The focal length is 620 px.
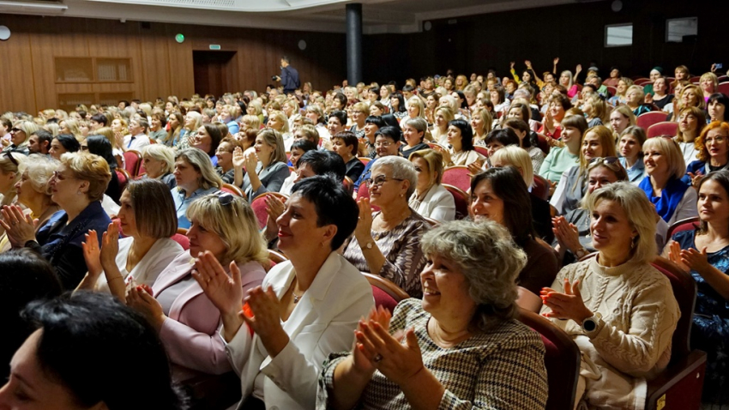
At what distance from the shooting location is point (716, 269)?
243 centimetres

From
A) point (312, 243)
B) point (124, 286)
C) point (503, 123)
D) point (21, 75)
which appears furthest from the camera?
point (21, 75)

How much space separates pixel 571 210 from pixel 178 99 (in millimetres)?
13848

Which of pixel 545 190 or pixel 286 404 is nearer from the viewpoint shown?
pixel 286 404

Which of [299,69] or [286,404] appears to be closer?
[286,404]

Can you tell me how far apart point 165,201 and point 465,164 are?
10.6ft

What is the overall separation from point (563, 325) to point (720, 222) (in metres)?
0.97

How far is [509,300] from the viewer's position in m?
1.70

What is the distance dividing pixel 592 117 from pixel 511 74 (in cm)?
1079

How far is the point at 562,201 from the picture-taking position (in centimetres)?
451

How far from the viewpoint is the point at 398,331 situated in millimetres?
1724

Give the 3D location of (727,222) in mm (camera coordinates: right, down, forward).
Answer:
(1553, 75, 2656)

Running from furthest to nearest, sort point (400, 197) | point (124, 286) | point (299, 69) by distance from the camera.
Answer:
point (299, 69) > point (400, 197) > point (124, 286)

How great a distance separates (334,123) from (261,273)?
16.2 feet

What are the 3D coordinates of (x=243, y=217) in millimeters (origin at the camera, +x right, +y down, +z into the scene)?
(-487, 50, 2492)

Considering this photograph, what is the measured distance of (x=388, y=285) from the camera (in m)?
2.08

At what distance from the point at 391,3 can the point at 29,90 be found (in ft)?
29.9

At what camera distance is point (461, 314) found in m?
1.70

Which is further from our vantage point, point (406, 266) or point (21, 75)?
point (21, 75)

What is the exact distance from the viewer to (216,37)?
1711cm

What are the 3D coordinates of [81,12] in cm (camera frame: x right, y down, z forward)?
(-656, -445, 1437)

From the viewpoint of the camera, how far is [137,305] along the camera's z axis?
213cm

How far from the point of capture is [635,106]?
797cm
